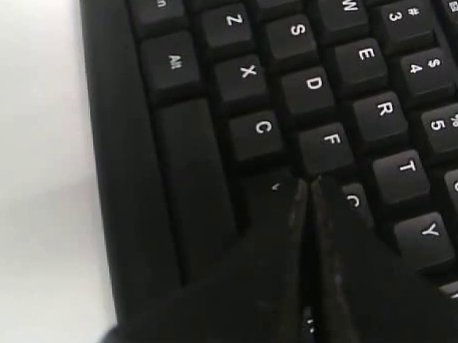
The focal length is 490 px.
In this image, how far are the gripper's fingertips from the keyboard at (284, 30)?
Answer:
~0.069 metres
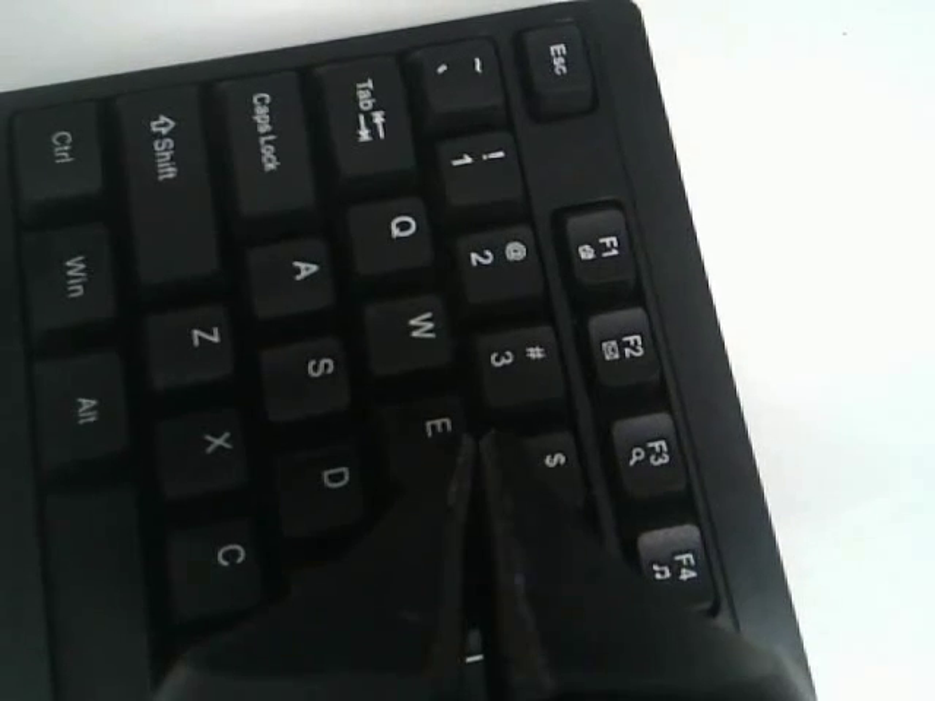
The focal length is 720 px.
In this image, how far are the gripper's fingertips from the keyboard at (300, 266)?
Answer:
~0.055 metres
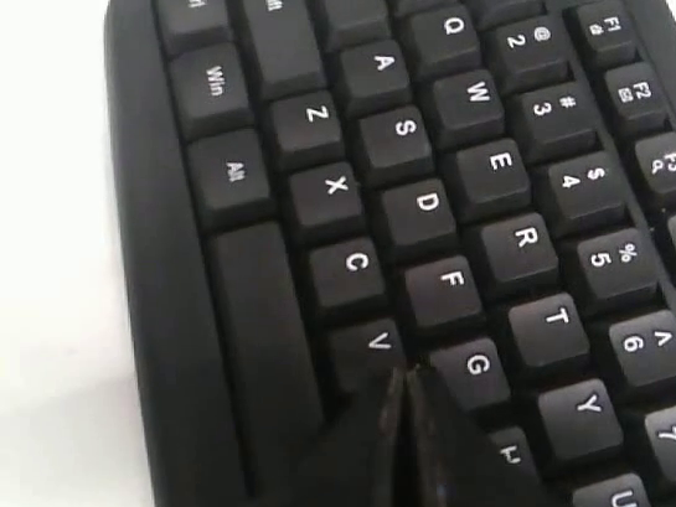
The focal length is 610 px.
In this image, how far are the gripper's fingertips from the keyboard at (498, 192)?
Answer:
~0.058 metres
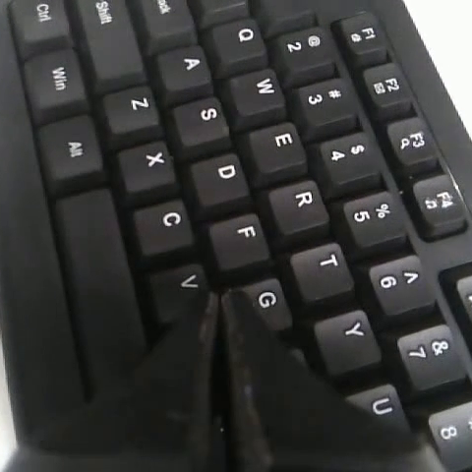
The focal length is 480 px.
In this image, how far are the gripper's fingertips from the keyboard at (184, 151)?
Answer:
~0.057 metres
